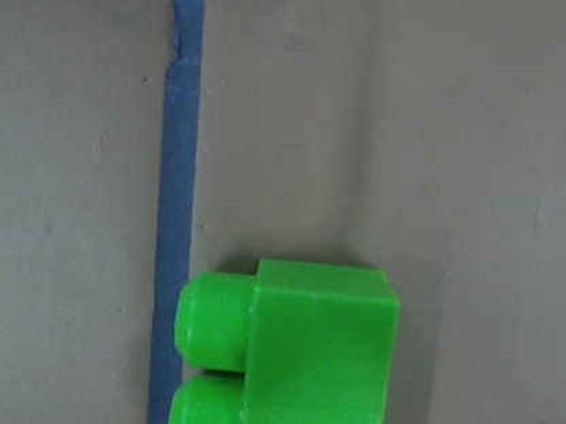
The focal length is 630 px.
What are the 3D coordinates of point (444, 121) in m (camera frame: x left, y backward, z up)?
(-0.047, -0.184, 0.026)

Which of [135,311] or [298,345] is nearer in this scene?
[298,345]

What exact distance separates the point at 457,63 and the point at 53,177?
12.2cm

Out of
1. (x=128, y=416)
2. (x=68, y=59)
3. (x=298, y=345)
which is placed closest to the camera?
(x=298, y=345)

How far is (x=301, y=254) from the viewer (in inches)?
7.57

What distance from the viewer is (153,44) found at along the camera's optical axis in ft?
0.593

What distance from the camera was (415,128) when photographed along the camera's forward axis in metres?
0.185

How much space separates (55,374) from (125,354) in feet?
0.077

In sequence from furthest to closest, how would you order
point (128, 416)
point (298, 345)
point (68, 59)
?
point (128, 416)
point (68, 59)
point (298, 345)

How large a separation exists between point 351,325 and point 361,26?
84 mm

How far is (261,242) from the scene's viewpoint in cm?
19.1

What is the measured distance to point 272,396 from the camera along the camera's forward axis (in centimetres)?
16.4

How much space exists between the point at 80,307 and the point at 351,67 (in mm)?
109

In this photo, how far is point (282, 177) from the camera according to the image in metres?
0.188

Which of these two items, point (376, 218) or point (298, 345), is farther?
point (376, 218)

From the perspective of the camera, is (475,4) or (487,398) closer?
(475,4)

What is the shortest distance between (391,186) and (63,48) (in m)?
0.102

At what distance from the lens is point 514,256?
0.192 m

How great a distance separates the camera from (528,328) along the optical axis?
0.642 ft

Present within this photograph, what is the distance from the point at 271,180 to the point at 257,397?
0.062 metres

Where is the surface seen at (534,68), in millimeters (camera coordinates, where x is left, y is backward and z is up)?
(-72, -181, 41)

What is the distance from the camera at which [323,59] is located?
0.594 feet

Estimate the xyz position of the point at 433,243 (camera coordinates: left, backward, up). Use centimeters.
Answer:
(-4.6, -19.1, -1.0)
